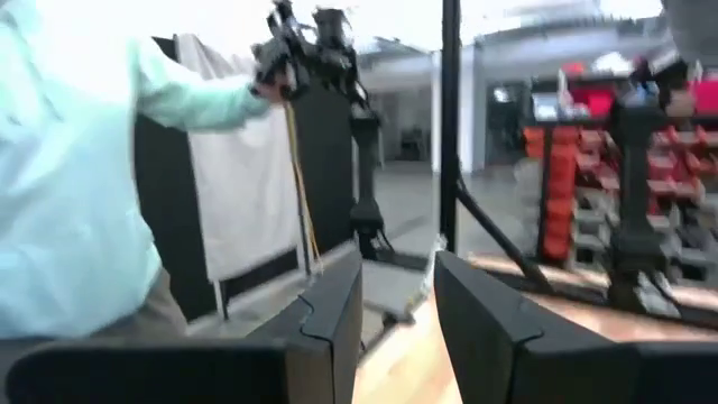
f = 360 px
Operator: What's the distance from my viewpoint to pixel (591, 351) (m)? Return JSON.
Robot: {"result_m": 0.04}
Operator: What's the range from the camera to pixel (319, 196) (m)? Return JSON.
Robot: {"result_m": 3.36}
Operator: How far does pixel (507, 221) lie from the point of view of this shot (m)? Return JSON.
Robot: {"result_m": 4.01}
